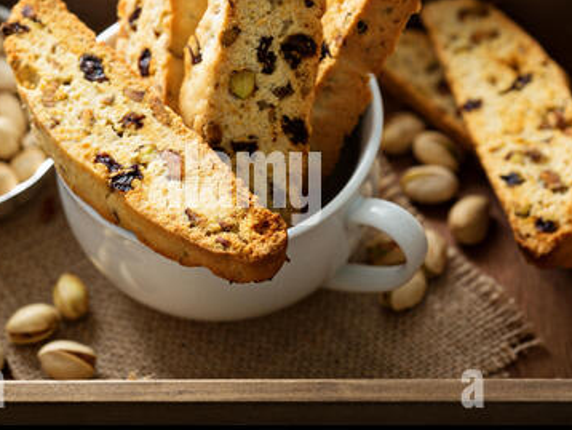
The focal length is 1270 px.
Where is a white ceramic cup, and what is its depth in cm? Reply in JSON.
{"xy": [304, 248], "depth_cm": 42.3}
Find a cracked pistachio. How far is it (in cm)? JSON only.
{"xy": [429, 184], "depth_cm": 51.0}
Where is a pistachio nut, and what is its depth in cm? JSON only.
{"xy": [67, 360], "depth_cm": 45.8}
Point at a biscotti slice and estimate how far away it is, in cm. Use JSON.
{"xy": [133, 147], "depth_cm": 40.7}
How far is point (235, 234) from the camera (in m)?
0.388
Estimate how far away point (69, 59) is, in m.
0.423
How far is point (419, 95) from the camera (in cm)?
53.3
